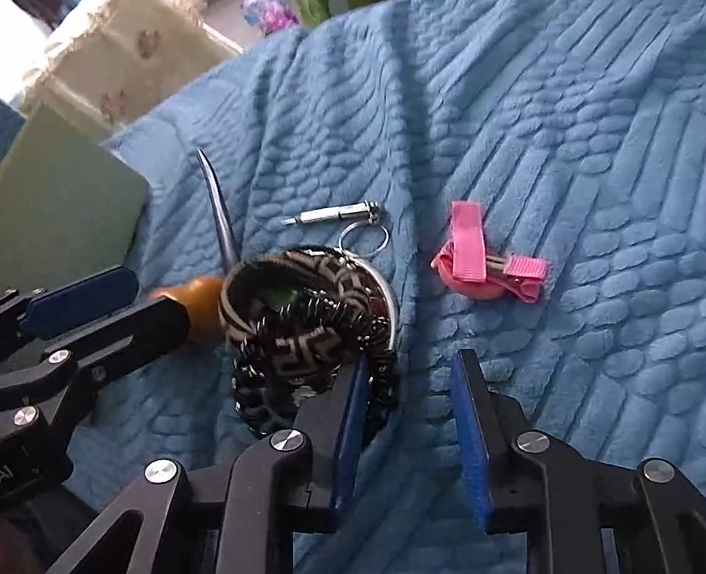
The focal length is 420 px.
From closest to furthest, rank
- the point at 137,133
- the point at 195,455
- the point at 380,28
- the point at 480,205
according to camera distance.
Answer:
the point at 480,205
the point at 195,455
the point at 380,28
the point at 137,133

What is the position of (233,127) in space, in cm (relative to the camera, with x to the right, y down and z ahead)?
(-8.1, -10.2, 25.3)

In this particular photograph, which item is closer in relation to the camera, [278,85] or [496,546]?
[496,546]

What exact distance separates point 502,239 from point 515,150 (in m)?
0.04

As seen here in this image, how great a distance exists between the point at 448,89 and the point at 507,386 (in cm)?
13.5

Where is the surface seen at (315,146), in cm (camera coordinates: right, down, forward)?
(-2.0, -6.9, 19.9)

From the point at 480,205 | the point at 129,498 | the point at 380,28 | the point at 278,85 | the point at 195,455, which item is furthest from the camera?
the point at 278,85

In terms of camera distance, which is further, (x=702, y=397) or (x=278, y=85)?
(x=278, y=85)

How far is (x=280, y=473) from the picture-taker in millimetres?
73

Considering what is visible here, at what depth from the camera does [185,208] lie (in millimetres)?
238

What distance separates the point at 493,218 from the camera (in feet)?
0.47

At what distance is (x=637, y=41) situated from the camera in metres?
0.14

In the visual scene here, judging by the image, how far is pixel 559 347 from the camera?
0.387 feet

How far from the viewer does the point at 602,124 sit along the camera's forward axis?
137 millimetres

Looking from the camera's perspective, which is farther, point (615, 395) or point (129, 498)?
point (615, 395)

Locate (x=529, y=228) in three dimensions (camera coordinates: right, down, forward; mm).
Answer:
(62, -20, 136)

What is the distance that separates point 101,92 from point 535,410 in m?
0.67

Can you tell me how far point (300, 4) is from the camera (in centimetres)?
59.9

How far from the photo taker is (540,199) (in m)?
0.14

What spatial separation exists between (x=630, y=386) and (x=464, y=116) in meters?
0.13

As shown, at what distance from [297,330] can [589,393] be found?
3.55 inches

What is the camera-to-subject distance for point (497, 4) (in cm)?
19.0

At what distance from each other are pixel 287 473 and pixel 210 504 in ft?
0.06
